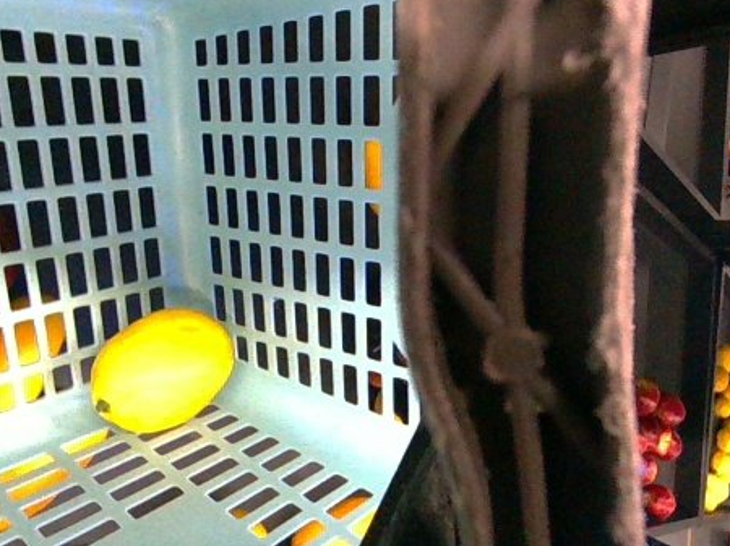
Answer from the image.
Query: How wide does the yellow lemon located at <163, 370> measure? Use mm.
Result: 71 mm.
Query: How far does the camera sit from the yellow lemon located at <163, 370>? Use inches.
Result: 12.4 in.
